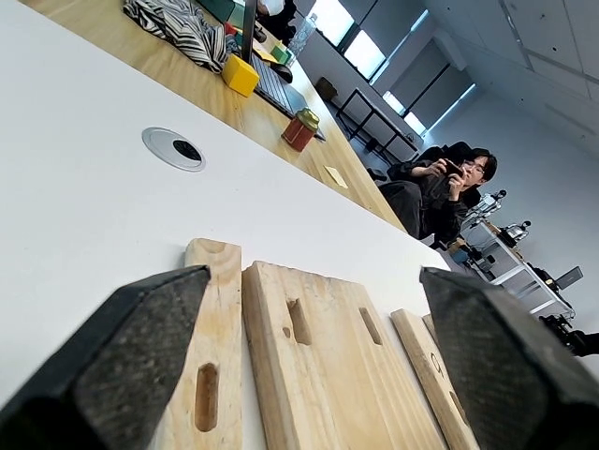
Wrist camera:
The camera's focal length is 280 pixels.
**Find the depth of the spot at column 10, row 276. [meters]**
0.131 meters

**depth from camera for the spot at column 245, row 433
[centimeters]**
15.3 centimeters

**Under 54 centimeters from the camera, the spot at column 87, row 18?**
yes

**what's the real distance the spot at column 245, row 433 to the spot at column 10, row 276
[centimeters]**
13.8 centimeters

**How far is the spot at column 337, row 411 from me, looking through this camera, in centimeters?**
16.6 centimeters

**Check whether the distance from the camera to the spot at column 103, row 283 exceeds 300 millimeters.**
no

